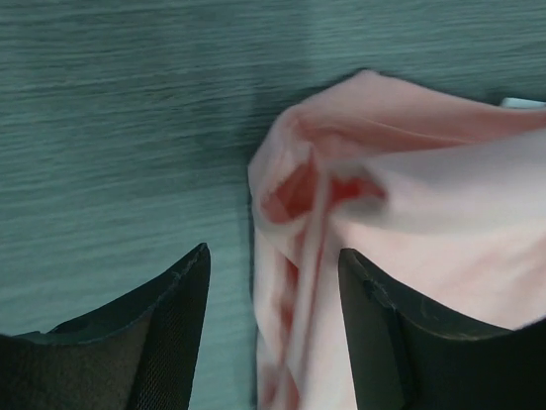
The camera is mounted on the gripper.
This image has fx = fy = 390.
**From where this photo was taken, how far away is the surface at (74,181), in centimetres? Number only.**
16

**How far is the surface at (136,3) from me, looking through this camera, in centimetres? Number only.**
14

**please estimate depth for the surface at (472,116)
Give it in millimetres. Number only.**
177

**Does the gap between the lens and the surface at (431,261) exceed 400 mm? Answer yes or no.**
No.

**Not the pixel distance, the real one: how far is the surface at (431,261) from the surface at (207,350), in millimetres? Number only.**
128

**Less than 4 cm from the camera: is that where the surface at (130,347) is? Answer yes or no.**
No.

